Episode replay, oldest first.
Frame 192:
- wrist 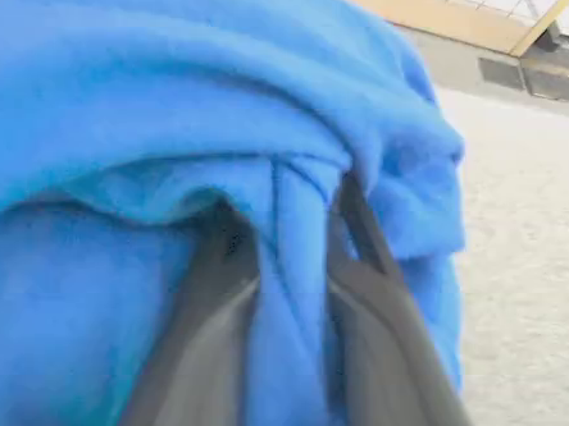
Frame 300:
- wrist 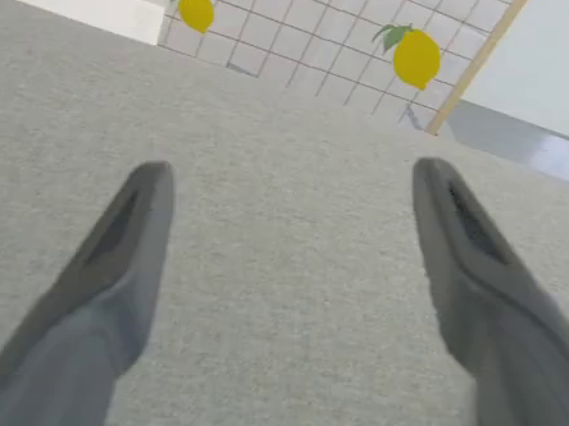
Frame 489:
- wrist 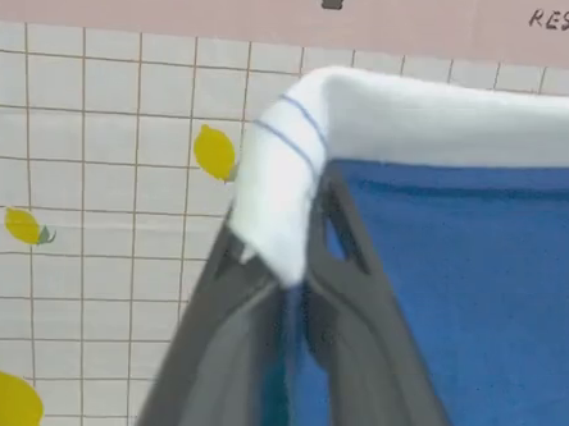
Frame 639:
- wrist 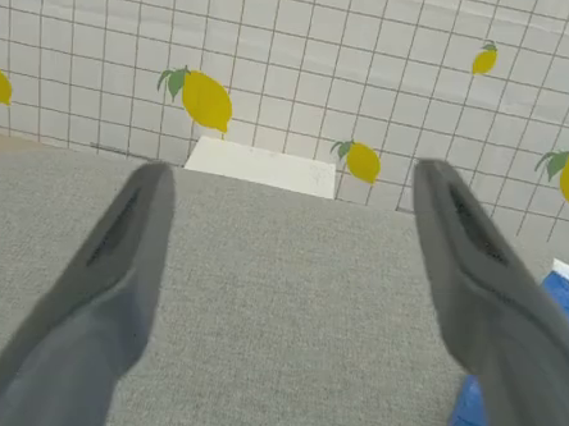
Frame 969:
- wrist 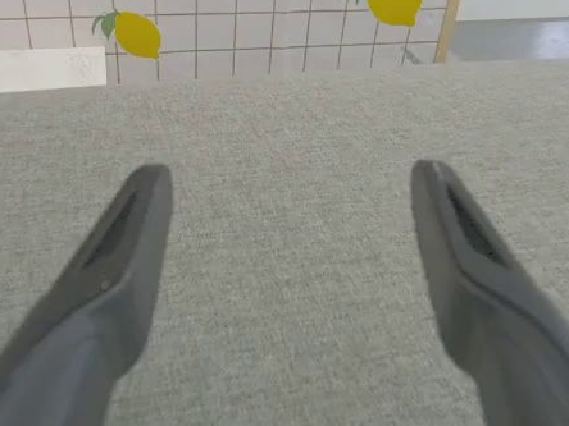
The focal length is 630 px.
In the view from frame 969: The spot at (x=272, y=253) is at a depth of 18.0 cm.
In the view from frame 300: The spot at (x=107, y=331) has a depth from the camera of 8.0 cm.
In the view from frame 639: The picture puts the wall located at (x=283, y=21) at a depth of 86.3 cm.
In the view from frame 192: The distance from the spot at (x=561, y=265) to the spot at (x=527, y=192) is 4.2 cm.
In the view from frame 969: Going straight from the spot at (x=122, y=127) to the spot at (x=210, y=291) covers 9.4 cm.
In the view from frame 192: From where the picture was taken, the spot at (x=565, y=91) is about 96.7 cm away.
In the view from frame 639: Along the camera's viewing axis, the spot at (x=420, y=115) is 91.9 cm out.
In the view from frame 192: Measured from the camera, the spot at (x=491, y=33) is 91.1 cm away.
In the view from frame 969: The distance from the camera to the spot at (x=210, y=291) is 16.7 cm.
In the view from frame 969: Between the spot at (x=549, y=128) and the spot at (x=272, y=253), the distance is 13.8 cm.
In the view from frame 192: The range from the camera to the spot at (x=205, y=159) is 9.0 cm.
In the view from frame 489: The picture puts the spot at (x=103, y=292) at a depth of 64.1 cm.
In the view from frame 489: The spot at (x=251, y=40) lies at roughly 55.2 cm from the camera.
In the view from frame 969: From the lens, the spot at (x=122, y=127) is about 23.2 cm away.
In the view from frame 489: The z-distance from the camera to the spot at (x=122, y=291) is 64.4 cm.
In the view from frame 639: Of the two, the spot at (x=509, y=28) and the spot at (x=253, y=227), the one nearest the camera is the spot at (x=253, y=227).
